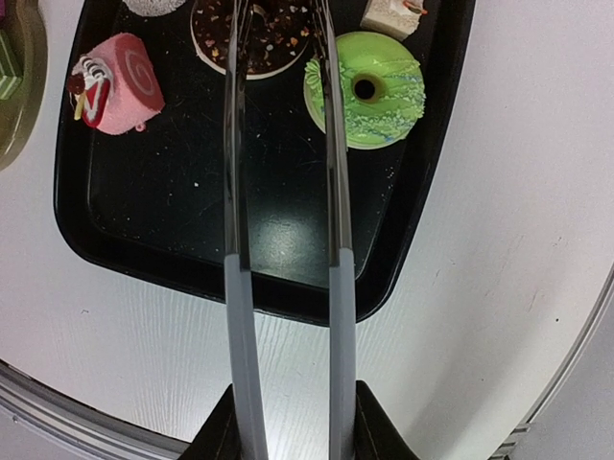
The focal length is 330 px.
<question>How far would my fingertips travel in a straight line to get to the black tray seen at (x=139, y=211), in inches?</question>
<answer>7.0 inches</answer>
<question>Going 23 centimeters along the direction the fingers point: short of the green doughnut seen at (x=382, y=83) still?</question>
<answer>no</answer>
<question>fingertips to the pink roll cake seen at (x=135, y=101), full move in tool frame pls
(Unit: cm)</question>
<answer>8.9 centimeters left / 8.3 centimeters up / 11.3 centimeters forward</answer>
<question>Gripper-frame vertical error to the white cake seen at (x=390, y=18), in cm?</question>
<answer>12.4 centimeters up</answer>
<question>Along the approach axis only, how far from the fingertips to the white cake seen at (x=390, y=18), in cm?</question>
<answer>11.9 centimeters</answer>
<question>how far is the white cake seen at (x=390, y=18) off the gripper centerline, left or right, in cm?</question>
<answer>5.0 centimeters right</answer>
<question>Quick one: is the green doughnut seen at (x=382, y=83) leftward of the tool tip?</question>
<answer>no</answer>
